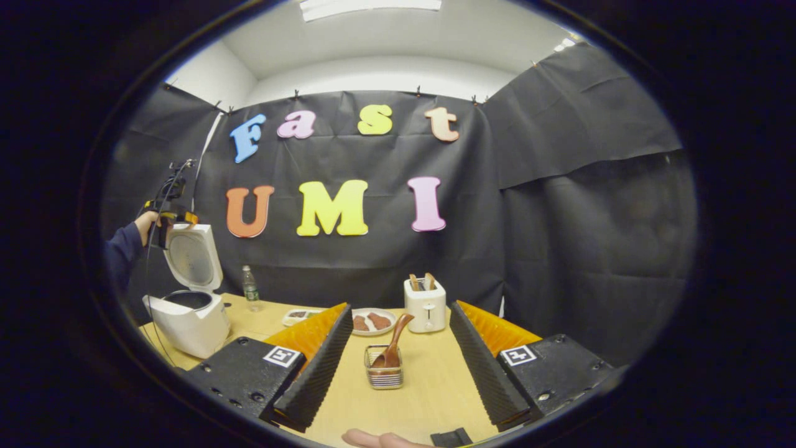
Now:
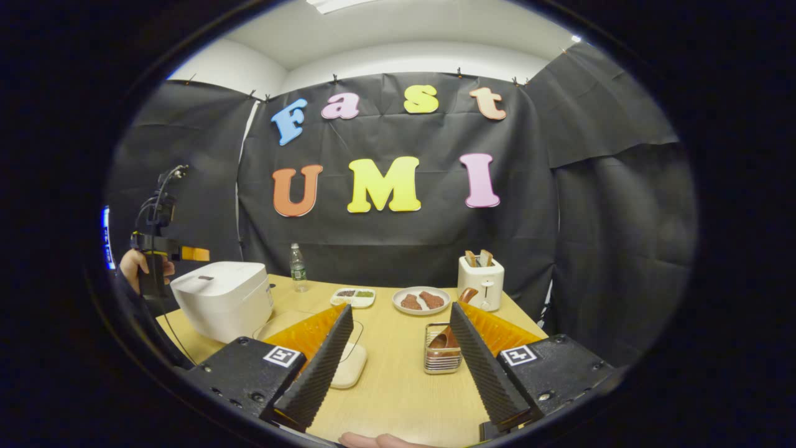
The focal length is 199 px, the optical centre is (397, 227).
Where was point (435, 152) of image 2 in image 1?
[384, 175]
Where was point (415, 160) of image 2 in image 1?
[364, 184]
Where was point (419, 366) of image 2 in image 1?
[366, 382]
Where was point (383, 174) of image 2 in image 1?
[332, 198]
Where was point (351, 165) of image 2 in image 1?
[301, 188]
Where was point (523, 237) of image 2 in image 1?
[470, 257]
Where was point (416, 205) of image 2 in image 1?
[364, 229]
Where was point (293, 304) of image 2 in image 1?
[248, 323]
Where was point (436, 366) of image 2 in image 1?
[380, 383]
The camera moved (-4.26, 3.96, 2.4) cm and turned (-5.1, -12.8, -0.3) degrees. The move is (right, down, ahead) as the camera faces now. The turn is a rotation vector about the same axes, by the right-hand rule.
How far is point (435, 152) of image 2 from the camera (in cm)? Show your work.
Match in image 1: (384, 175)
Lens distortion: too large to triangulate
Depth by eye ~ 89.7 cm
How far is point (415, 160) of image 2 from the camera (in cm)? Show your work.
Match in image 1: (364, 184)
Lens distortion: too large to triangulate
Depth by eye ~ 91.5 cm
